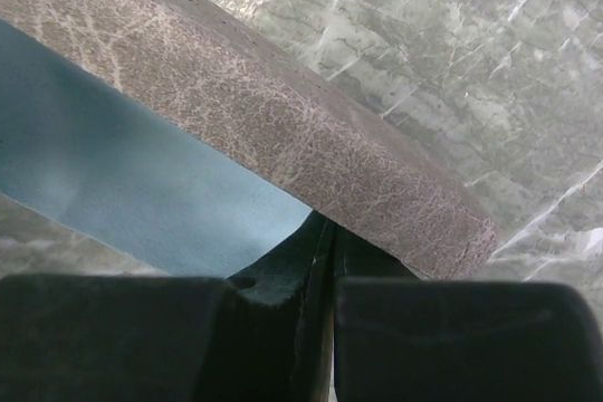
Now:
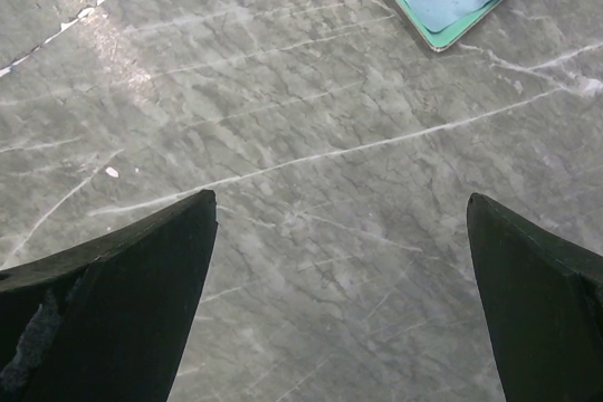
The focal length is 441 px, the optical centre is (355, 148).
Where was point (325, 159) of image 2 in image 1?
out of view
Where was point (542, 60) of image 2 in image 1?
[505, 238]
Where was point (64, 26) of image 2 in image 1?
out of view
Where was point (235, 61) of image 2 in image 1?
out of view
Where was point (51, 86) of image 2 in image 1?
out of view
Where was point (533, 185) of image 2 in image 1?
hidden
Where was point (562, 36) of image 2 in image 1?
[524, 191]
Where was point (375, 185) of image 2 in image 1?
out of view
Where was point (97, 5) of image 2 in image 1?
out of view
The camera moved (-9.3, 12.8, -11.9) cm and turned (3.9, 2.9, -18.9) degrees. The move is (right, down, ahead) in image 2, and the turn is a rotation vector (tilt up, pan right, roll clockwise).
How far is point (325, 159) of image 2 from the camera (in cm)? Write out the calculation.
In image 1: out of view, so can't triangulate
Depth ≈ 29.7 cm
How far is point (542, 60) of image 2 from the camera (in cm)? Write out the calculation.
In image 1: (505, 238)
Lens distortion: small
Corrected for the turn = (505, 238) rotated by (-3.9, -2.9, 18.9) degrees = (441, 308)
Parallax in y = 308 - 60 = 248 px
Pixels from centre = 308 - 148 = 160 px
Depth = (focal length · move down - pixels from centre · move ahead) / parallax = (441 · 12.8 - 160 · (-11.9)) / 248 = (5644.8 - (-1904)) / 248 = 7548.8 / 248 = 30.4 cm
